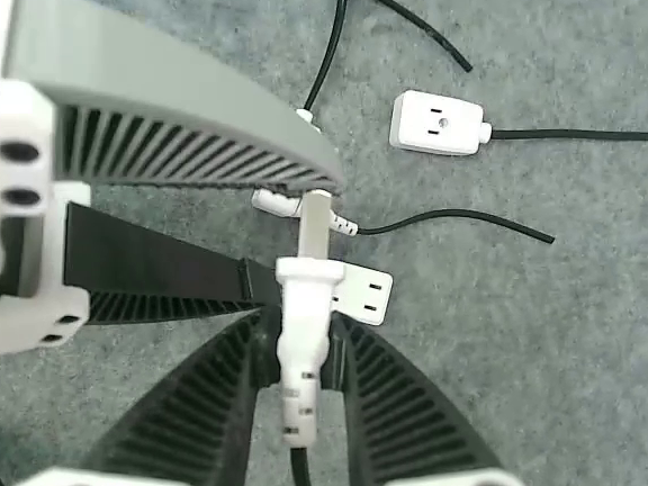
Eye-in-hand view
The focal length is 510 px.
Question: What width must the gripper clear to close on the white plug at (431, 123) (cm)?
Answer: about 3.2 centimeters

Question: Where along the depth axis is the white plug at (431, 123), counting from the camera (cm)?
Answer: about 28.5 centimeters

Question: What's the end-to-end length of the white plug at (431, 123) (cm)?
Answer: about 5.9 centimeters

